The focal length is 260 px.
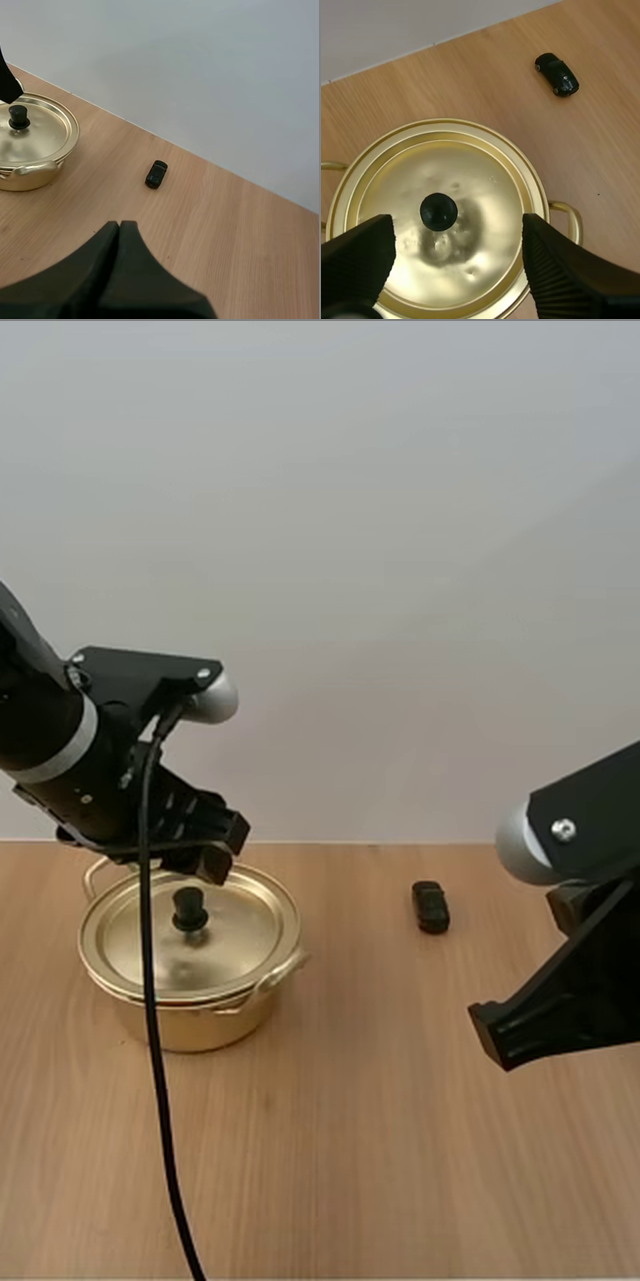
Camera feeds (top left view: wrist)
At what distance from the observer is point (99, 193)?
411 millimetres

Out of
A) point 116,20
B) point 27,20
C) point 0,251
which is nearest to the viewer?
point 0,251

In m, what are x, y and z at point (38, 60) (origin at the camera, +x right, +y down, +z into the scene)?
(-0.264, -0.216, 0.552)

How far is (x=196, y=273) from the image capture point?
0.367m

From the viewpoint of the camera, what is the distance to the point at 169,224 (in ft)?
1.354

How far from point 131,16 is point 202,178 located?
1.051 feet

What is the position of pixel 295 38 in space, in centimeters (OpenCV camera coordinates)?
(19.6, -17.6, 37.8)

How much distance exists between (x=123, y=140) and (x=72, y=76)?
184mm

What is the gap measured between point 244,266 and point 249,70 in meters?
0.313

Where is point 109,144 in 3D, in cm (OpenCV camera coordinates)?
(-9.8, -2.9, 49.9)

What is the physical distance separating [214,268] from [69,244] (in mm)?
212

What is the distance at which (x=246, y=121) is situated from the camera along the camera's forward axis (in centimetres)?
47.9

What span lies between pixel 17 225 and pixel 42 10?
1.315 ft

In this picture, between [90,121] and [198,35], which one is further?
[90,121]

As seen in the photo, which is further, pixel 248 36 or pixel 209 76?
pixel 209 76

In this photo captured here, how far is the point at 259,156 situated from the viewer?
0.512 meters

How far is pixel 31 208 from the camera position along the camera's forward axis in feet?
1.167

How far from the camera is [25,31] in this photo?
0.518 metres

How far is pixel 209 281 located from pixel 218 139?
269 mm

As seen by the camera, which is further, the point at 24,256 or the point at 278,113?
the point at 278,113

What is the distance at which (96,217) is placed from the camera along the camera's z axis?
379mm

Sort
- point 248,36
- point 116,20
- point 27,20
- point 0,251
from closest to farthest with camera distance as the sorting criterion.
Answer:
1. point 0,251
2. point 248,36
3. point 116,20
4. point 27,20

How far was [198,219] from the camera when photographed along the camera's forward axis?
0.439m
